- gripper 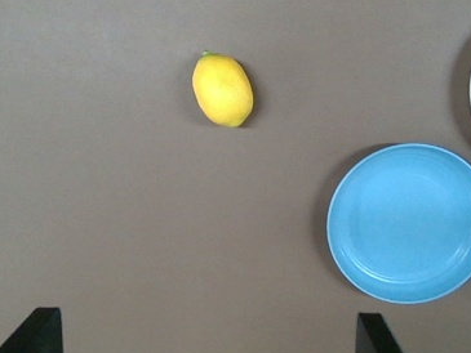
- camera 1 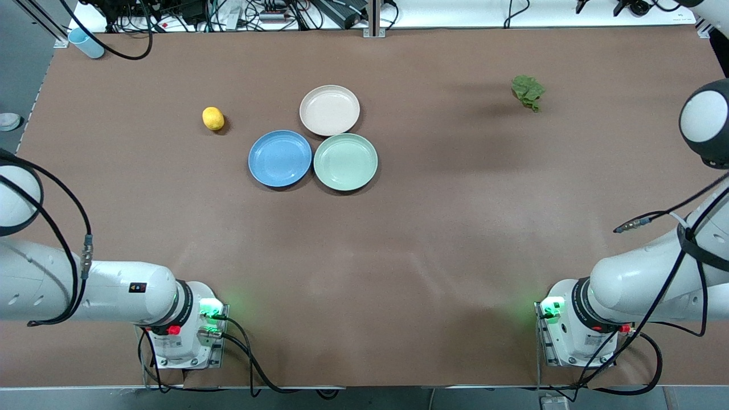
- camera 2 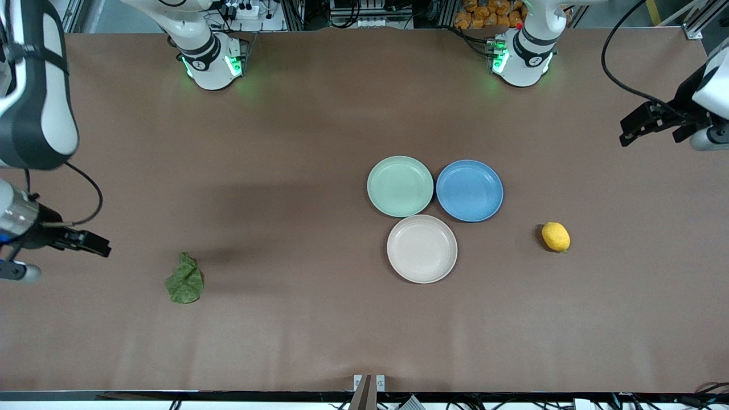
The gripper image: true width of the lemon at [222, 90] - 0.067 m
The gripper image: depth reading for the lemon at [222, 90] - 0.538 m
